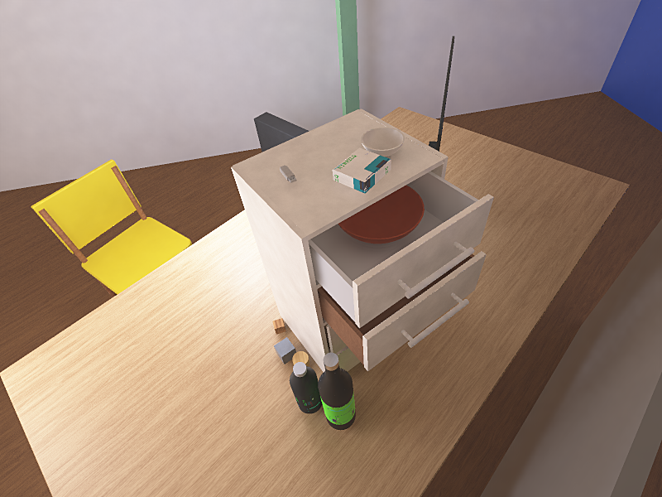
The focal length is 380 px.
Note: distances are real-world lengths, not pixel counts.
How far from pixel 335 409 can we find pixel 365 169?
1.714 feet

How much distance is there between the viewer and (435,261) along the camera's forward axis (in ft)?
2.228

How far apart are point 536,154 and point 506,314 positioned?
864mm

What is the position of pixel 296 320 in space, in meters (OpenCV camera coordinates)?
(-0.090, 0.188, 0.996)

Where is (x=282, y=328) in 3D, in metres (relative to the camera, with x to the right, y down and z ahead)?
(-0.143, 0.236, 1.124)

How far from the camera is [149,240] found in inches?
81.48

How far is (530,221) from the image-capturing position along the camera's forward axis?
1.362 m

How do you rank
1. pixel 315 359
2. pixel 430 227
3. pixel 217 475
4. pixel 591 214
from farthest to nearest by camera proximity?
1. pixel 591 214
2. pixel 315 359
3. pixel 217 475
4. pixel 430 227

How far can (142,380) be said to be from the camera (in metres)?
1.073

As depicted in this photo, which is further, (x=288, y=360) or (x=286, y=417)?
(x=288, y=360)

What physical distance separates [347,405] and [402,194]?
0.481 m

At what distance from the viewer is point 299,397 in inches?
35.31

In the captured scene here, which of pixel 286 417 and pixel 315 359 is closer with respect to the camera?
pixel 286 417

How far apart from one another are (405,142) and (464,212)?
0.222 m

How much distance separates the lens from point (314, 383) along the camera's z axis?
0.883 metres

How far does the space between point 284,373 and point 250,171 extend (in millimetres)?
580

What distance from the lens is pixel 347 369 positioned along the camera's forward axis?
3.339 feet

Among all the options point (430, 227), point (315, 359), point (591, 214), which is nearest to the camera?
point (430, 227)

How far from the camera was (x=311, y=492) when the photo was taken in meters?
0.855

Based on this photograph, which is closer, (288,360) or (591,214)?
(288,360)

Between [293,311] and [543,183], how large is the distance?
1.147 metres

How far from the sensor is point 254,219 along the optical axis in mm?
830

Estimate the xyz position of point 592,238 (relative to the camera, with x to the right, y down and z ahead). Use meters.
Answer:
(0.887, -0.035, 1.286)
